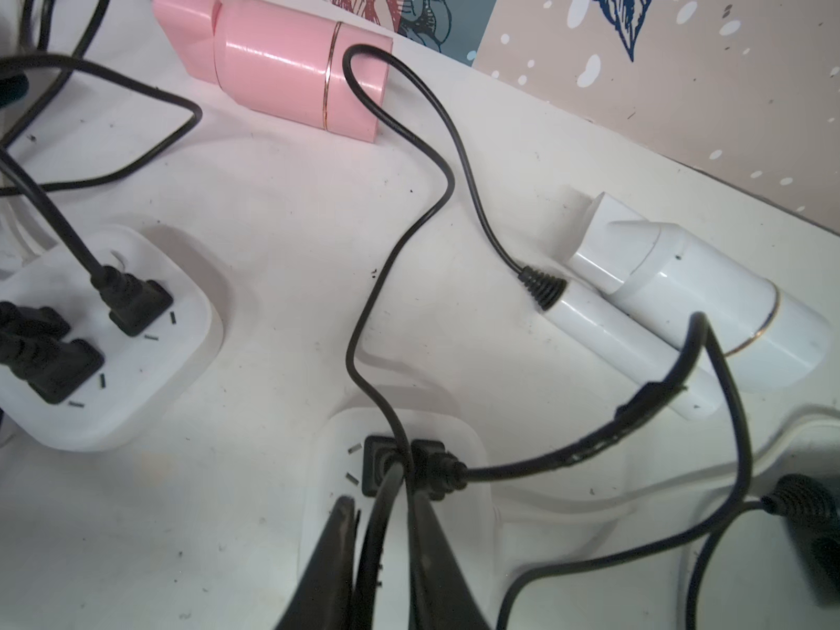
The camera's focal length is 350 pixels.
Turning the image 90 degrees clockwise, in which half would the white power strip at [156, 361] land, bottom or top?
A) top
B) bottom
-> A
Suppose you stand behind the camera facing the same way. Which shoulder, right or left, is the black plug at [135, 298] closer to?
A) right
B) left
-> B
